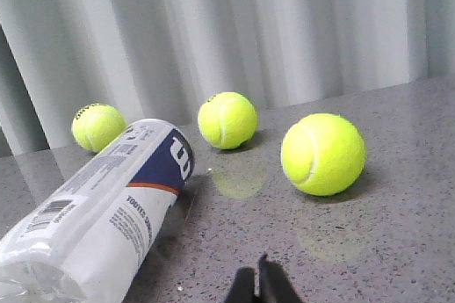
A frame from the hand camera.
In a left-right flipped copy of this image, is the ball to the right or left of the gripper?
left
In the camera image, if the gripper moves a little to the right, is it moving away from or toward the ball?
toward
